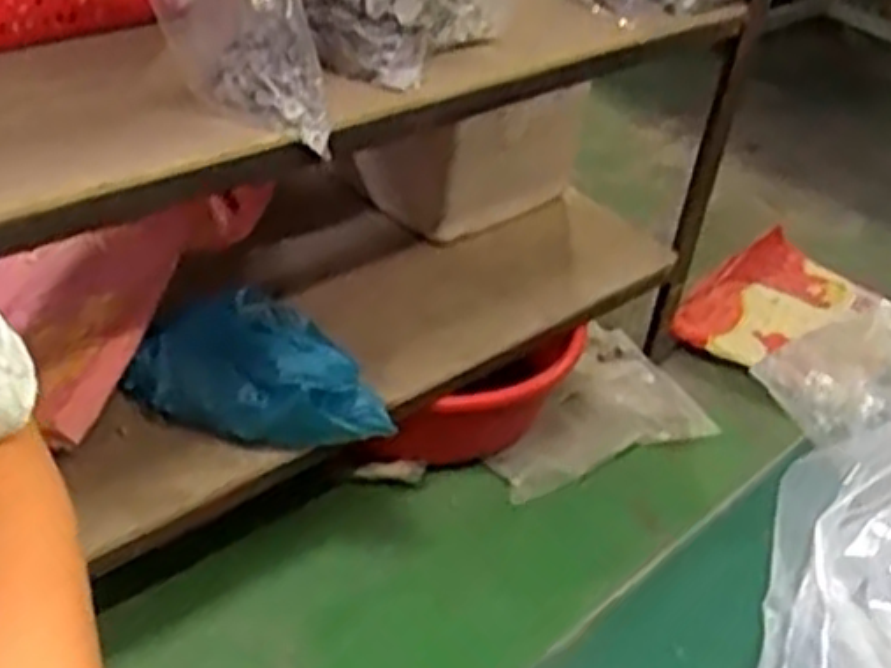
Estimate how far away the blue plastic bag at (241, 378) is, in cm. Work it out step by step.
Opposite edges: (141, 343), (395, 428)
Actual span ~ 28.9 cm
Apparent span = sqrt((395 - 141)**2 + (428 - 343)**2) = 268 px
Focal length ~ 1120 px
Depth = focal length * actual span / apparent span = 1120 * 28.9 / 268 = 120.8 cm
